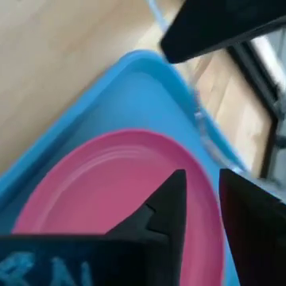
Is the plate at pixel <111, 191> within a radius of 7.5cm around the gripper fingertips?
=> no
